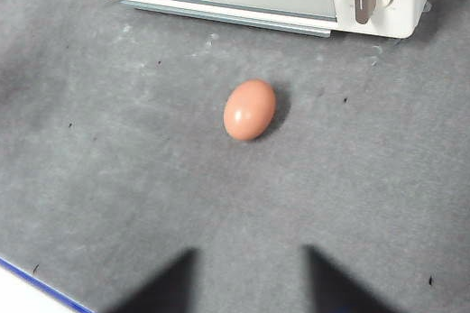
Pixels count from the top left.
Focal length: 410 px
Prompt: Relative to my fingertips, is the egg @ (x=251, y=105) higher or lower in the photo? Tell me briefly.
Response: In the photo, the egg @ (x=251, y=105) appears higher than the fingertips.

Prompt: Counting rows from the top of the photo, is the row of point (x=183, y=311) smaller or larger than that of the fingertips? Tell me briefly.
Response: The row number is larger for point (x=183, y=311).

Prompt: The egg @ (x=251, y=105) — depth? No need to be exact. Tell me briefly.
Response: Estimated at 35cm.

